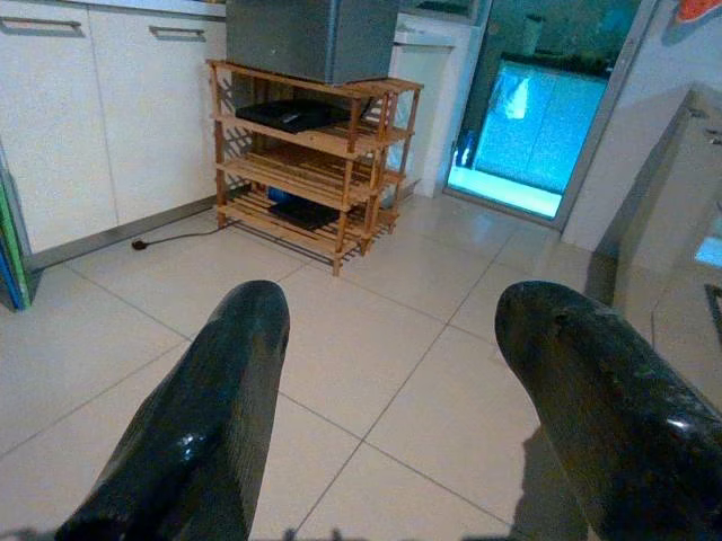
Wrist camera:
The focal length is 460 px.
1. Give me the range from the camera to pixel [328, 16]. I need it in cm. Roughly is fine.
The camera is 116 centimeters from pixel [328, 16].
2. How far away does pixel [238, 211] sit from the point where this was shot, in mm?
1604 millimeters from the camera.
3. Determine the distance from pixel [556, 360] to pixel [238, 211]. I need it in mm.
Roughly 1608 millimeters.
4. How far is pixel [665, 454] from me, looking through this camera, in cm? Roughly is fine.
About 6 centimeters from the camera.
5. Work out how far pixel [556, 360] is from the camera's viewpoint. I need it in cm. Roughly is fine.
Approximately 8 centimeters.
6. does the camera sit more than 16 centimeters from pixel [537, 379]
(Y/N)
N.
